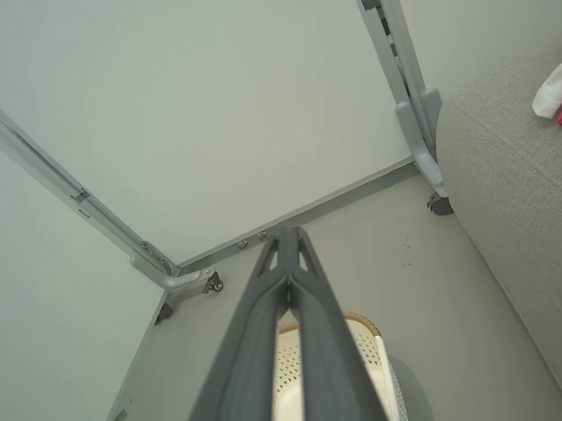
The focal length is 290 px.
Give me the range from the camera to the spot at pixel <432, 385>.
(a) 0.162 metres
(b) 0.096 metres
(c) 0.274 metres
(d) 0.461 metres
d
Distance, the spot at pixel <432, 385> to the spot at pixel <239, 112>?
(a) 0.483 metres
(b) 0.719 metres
b
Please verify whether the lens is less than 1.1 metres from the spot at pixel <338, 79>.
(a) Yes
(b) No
a
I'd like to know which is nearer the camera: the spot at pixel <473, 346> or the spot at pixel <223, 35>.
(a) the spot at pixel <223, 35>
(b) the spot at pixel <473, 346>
b
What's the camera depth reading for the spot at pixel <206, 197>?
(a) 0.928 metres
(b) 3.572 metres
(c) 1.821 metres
a
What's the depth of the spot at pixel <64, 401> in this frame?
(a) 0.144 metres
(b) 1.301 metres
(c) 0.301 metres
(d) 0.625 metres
d
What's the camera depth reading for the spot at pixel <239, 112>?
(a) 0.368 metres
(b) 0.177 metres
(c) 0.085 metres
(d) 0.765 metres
d
